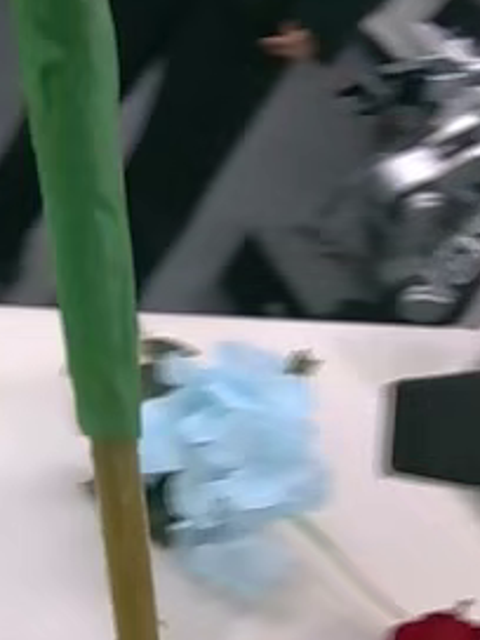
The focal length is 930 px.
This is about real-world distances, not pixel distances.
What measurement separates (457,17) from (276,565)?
6426 mm

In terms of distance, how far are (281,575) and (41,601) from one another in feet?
0.541

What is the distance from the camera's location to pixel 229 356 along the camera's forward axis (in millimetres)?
576

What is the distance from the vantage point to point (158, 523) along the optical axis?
0.557 meters

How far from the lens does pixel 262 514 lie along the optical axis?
0.517 m

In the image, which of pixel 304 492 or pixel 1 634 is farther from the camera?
pixel 304 492

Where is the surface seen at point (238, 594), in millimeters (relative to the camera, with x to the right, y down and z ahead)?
(0, 171, 559)

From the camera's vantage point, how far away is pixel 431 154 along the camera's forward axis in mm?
2429

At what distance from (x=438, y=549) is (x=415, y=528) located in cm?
2.6

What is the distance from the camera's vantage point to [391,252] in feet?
8.380

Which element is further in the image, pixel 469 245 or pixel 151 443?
pixel 469 245

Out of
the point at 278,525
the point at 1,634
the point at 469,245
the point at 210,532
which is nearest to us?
the point at 1,634

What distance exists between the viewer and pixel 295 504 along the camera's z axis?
0.524 meters

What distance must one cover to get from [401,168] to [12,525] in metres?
2.030

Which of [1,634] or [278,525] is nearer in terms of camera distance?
[1,634]

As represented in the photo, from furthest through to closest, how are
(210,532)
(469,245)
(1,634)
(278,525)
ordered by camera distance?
(469,245) > (278,525) > (210,532) > (1,634)

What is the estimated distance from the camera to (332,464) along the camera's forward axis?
0.755m

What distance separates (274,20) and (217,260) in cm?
143.0

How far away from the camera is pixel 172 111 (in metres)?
1.594

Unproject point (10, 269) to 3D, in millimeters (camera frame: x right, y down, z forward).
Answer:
(-511, -108, 2089)

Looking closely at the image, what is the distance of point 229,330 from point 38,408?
0.271 metres

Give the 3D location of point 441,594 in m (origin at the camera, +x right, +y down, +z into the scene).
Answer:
(0.156, 0.211, 0.696)

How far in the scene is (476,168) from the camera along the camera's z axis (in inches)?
95.04
